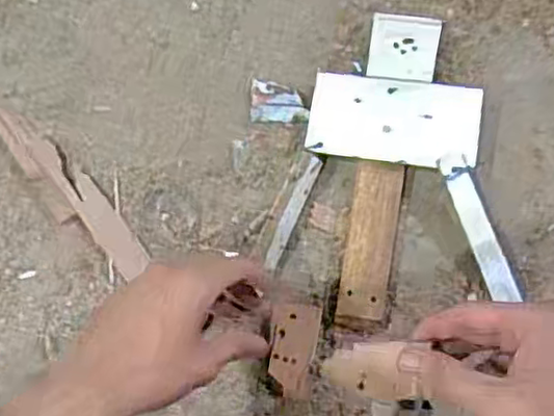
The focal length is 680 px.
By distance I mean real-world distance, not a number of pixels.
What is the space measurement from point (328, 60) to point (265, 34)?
0.171ft

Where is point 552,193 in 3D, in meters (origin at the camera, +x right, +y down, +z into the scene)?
(0.211, -0.011, 0.519)

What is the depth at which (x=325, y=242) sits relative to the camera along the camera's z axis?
516mm

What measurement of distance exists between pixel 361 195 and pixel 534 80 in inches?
6.62

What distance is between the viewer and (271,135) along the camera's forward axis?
1.720 ft

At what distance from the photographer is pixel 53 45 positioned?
1.756 feet

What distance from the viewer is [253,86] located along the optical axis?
52.6 centimetres

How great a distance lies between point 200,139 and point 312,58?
10.5 centimetres

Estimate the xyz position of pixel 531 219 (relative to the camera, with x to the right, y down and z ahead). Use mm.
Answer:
(193, 9, 512)

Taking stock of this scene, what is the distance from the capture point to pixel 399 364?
375mm

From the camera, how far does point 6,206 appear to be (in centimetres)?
51.5

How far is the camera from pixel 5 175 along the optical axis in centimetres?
52.0

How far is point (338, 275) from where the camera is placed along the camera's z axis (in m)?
0.506

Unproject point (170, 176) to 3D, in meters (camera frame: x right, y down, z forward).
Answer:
(-0.079, -0.023, 0.521)

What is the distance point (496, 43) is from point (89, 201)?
0.334 m

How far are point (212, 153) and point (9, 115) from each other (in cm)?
15.2

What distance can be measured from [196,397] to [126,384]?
0.149 meters

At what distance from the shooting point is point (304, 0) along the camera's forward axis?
0.540 m
